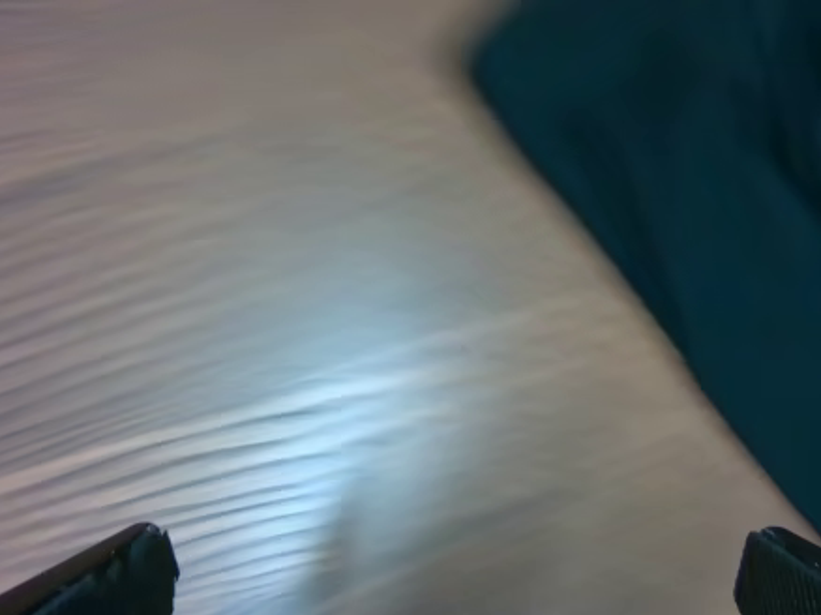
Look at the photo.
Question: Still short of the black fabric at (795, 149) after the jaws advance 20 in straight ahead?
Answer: No

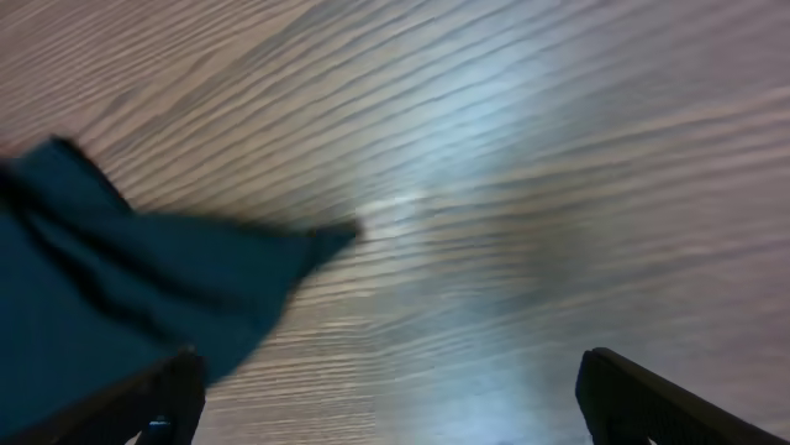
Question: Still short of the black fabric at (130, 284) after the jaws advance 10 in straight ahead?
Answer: No

